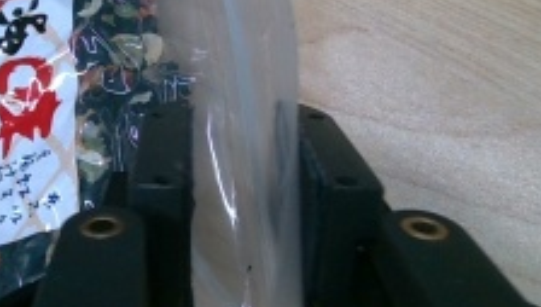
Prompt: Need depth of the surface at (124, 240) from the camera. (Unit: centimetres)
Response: 6.6cm

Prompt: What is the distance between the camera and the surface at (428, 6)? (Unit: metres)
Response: 0.146m

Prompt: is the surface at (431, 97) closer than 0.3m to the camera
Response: yes

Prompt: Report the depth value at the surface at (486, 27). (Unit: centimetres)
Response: 14.1cm

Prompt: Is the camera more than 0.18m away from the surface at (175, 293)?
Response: no

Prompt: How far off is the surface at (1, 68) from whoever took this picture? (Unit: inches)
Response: 5.4in

